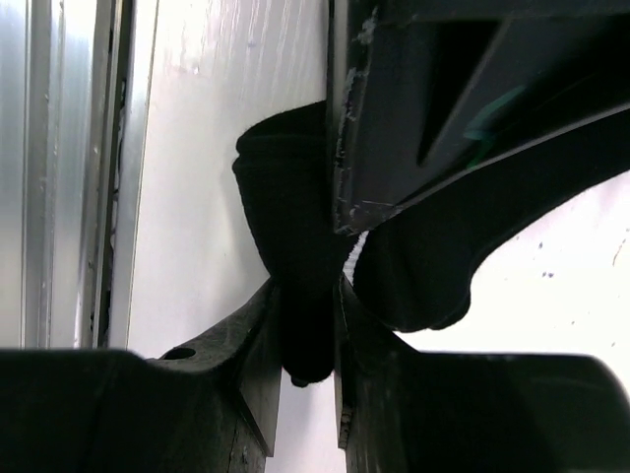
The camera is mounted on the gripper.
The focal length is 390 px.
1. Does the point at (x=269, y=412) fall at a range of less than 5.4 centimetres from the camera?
No
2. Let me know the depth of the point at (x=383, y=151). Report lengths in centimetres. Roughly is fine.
Looks like 9 centimetres.
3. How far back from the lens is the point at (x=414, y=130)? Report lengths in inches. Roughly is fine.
Somewhere near 3 inches.
